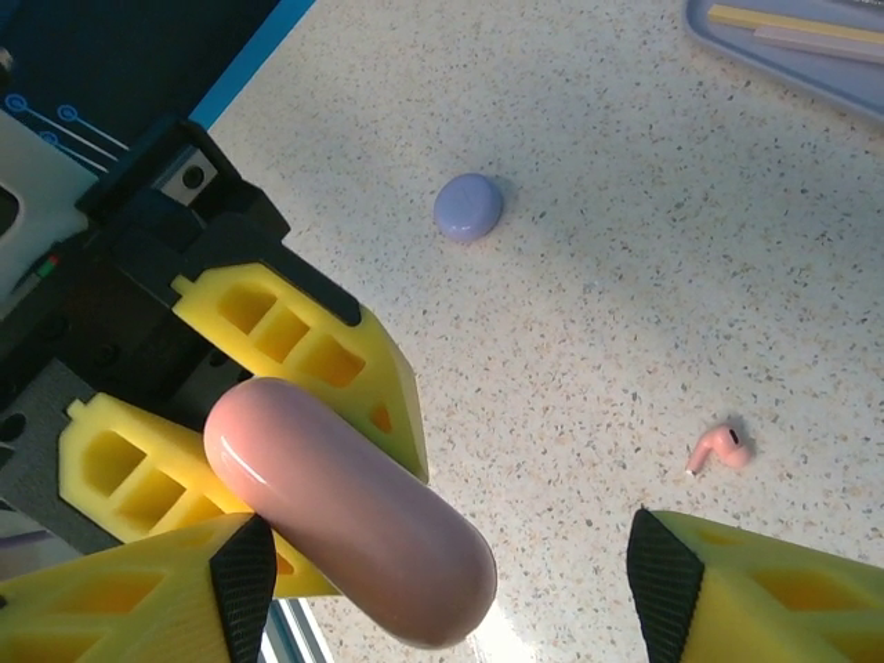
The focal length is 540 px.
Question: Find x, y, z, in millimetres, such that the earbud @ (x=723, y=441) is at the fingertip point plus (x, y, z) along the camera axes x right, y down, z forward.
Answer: (136, 17, 171)

